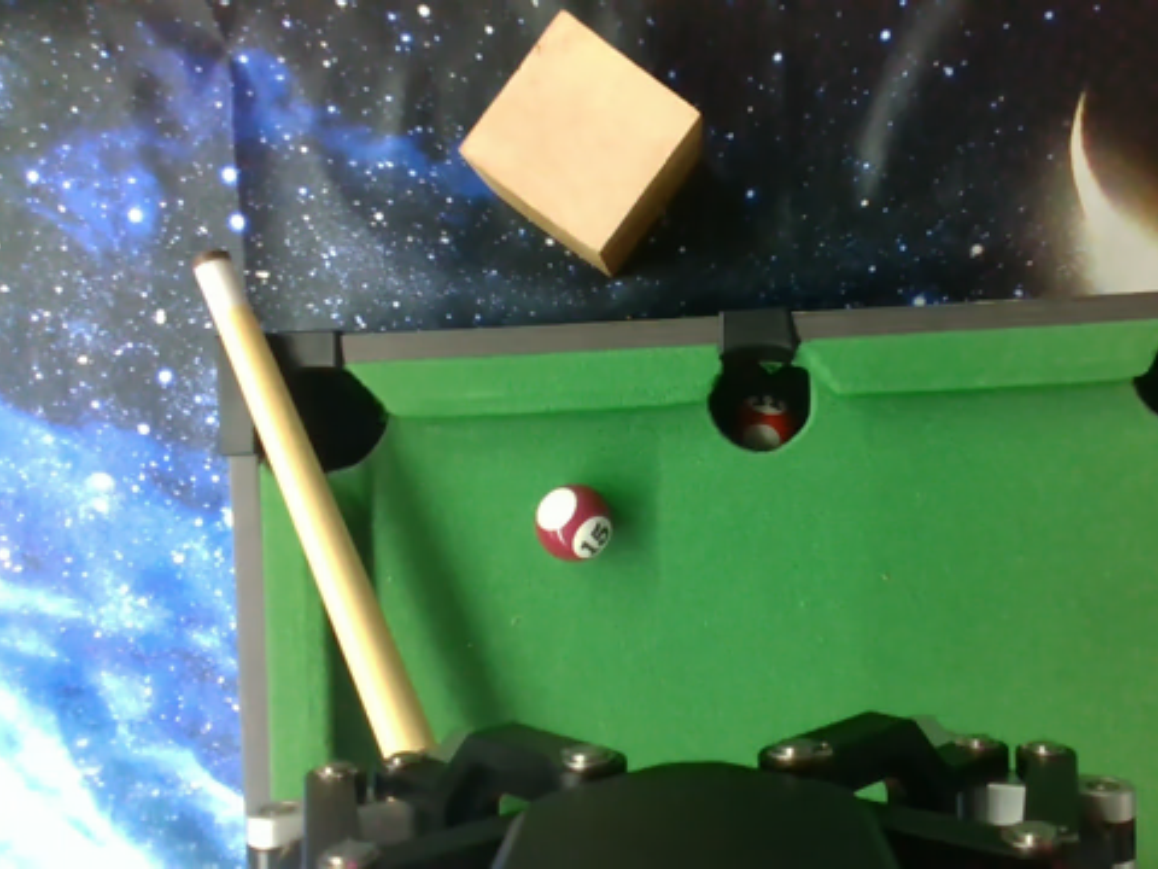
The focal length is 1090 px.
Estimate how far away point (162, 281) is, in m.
0.41
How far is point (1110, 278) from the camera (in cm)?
41.5
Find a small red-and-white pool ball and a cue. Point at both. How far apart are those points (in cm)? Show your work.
Small red-and-white pool ball: at (572, 520), depth ~ 33.8 cm
Cue: at (363, 638), depth ~ 32.8 cm
Gap in the image plane ~ 7.1 cm
Depth gap = 33.8 - 32.8 = 1.0 cm
Straight-line distance = sqrt(gap in the image plane**2 + depth gap**2) = sqrt(7.1**2 + 1.0**2) = 7.2 cm
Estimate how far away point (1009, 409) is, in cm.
36.4
